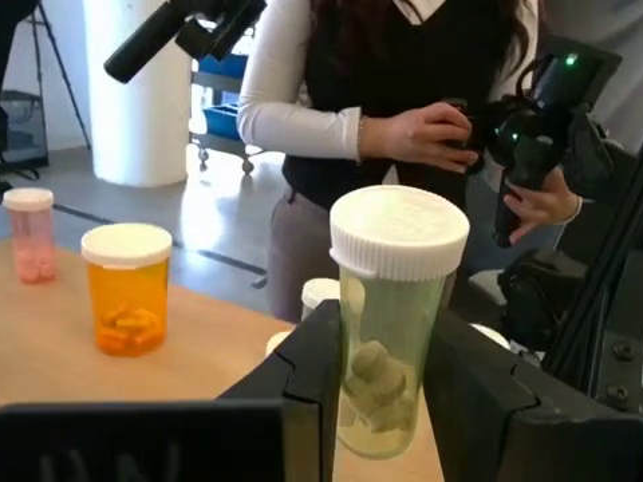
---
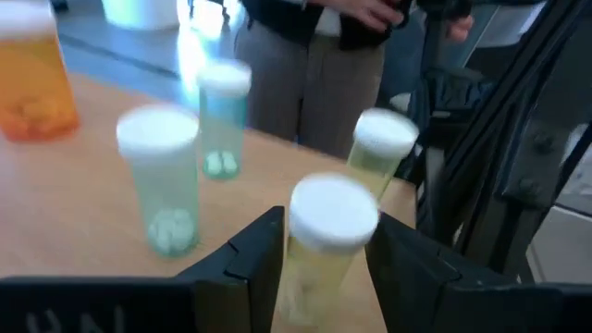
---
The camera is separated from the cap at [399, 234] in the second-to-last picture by 81 mm.
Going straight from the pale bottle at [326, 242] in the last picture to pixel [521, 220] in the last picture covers 86 mm.
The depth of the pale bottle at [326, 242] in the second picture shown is 79 mm.
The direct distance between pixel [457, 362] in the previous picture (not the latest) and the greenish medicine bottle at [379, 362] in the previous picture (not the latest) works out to 21 mm.
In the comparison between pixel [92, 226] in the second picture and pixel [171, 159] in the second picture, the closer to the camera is pixel [171, 159] in the second picture.
